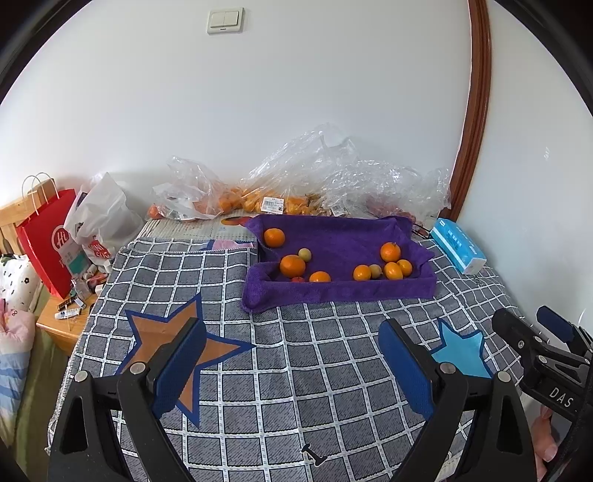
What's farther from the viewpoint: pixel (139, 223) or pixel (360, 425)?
Pixel (139, 223)
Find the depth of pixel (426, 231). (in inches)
Approx. 22.2 inches
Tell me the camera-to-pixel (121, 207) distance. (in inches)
Approx. 18.0 inches
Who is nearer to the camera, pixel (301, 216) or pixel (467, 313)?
Pixel (467, 313)
